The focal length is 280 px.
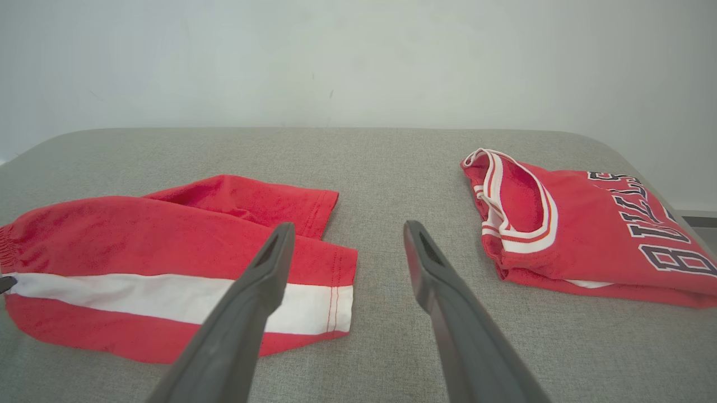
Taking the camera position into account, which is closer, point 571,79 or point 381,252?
point 381,252

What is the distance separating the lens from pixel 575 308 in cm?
22.4

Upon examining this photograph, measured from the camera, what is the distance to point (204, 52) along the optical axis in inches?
21.40

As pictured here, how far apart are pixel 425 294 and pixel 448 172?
11.57 inches

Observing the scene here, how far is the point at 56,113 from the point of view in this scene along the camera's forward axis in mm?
667

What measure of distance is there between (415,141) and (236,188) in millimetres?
273

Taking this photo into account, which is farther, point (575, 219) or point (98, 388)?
point (575, 219)

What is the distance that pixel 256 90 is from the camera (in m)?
0.588

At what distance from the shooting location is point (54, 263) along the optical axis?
221 millimetres

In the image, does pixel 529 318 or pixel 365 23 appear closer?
pixel 529 318

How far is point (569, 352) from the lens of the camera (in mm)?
203

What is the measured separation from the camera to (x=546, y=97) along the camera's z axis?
53.0cm

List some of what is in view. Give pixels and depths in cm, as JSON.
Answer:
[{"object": "folded red jersey", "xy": [582, 229], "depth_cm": 24.1}, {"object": "grey counter", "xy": [387, 358], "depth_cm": 20.6}]

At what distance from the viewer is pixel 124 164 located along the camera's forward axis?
1.258 feet

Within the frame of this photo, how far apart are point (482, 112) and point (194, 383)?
64.4 cm

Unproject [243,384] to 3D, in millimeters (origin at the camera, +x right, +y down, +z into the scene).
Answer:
(-27, 39, 64)

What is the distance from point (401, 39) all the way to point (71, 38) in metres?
0.690

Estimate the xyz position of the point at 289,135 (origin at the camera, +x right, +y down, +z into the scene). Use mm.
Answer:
(-112, -141, 443)
